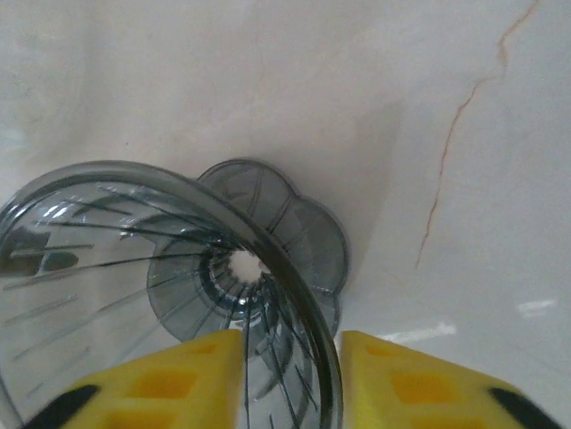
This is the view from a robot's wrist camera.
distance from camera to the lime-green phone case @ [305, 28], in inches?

Not in the image.

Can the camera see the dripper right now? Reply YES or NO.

YES.

